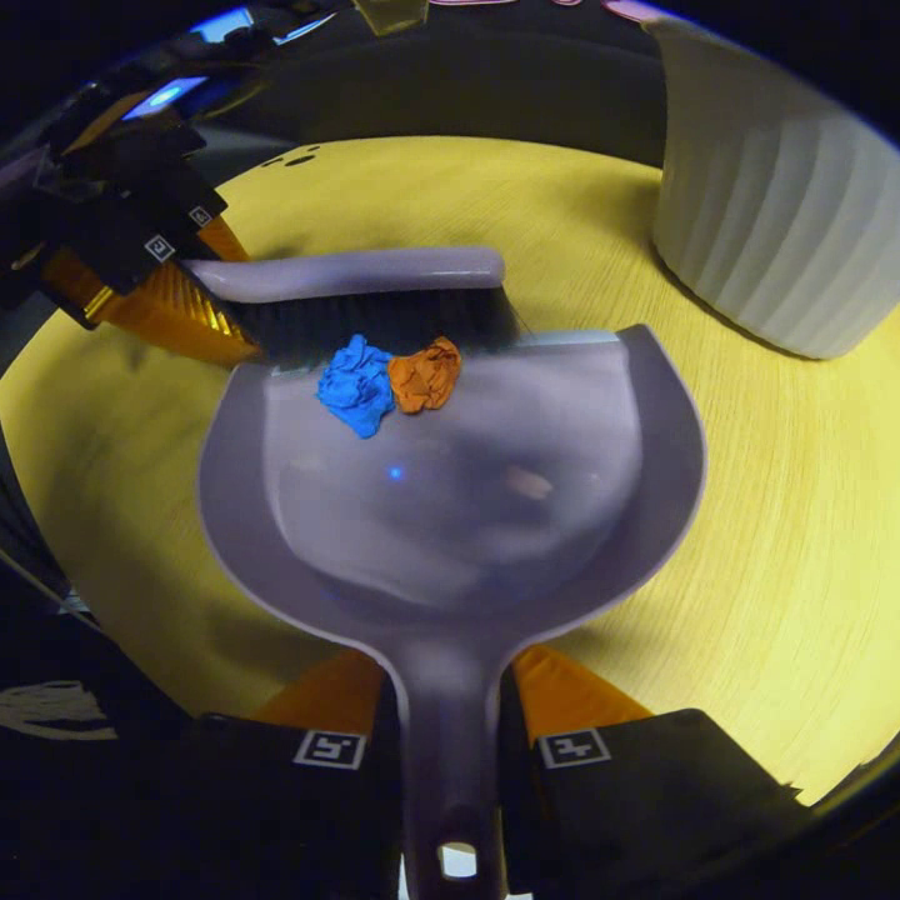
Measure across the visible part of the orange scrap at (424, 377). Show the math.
Real size ~ 3.1 cm
Edges: (392, 386), (461, 368)
Size in pixels = sqrt((461 - 392)**2 + (386 - 368)**2) = 71 px
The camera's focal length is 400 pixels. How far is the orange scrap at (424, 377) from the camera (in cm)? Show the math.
Distance = focal length * real size / size in pixels = 400 * 3.1 / 71 = 17.5 cm
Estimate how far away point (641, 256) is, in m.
0.21
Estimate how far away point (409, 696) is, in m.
0.09
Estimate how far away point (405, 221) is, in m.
0.26
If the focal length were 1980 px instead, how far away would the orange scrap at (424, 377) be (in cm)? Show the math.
Distance = focal length * real size / size in pixels = 1980 * 3.1 / 71 = 86.5 cm
